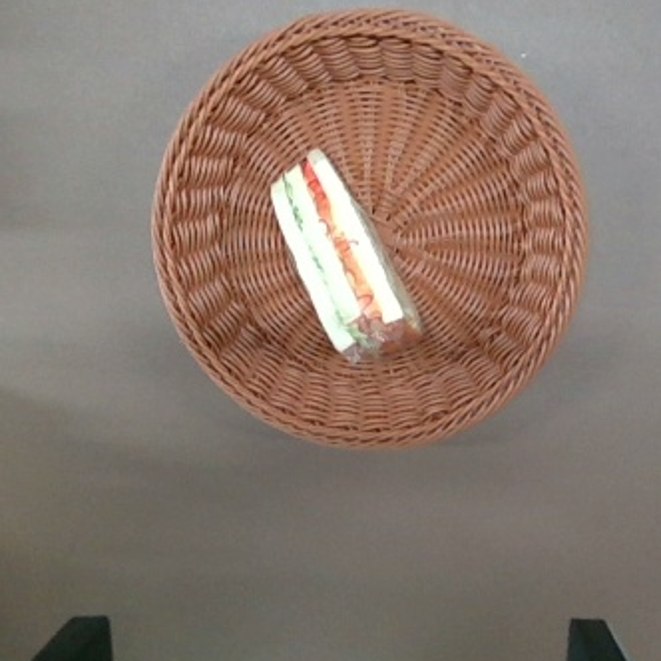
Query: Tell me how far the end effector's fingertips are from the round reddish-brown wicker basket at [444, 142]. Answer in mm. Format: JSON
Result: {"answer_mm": 439}
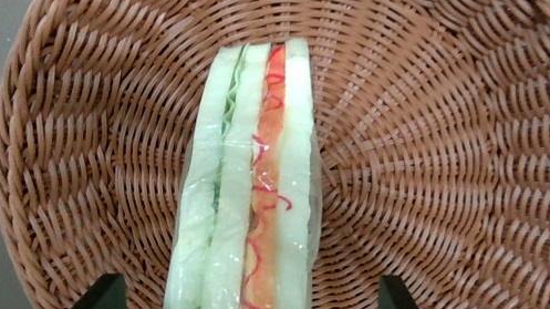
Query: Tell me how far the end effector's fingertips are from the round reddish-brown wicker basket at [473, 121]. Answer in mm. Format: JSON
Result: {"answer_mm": 145}
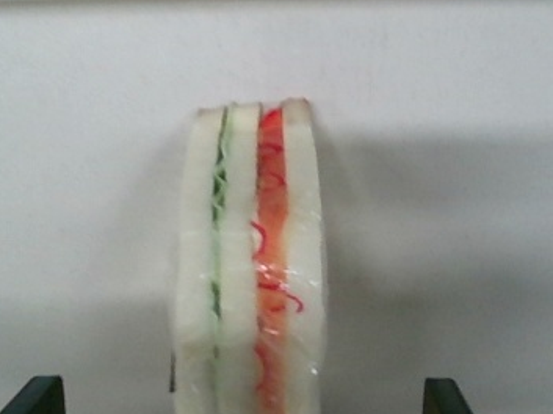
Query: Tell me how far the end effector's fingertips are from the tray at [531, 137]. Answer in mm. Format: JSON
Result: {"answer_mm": 160}
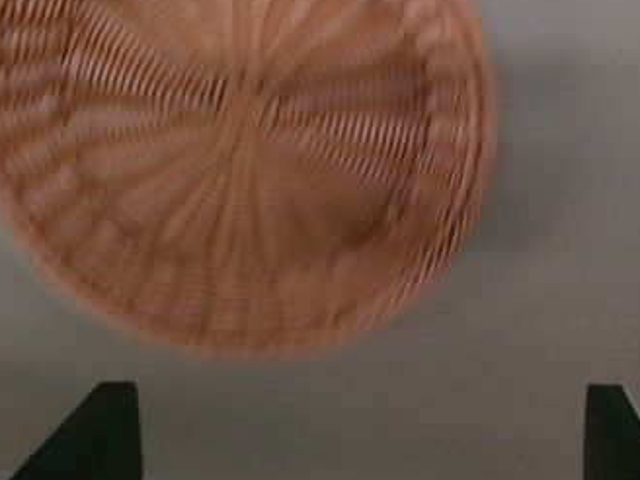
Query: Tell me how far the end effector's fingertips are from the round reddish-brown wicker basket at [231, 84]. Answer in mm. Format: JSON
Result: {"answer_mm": 320}
